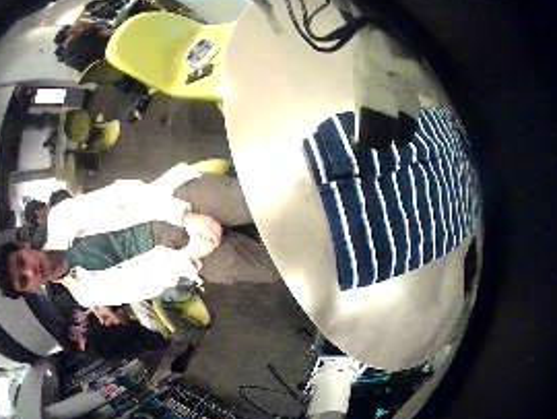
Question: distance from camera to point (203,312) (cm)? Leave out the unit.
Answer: 112.9

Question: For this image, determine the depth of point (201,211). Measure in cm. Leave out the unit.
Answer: 46.8

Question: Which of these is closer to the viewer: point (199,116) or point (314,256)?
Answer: point (314,256)

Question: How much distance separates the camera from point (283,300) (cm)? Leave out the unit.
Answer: 107.1

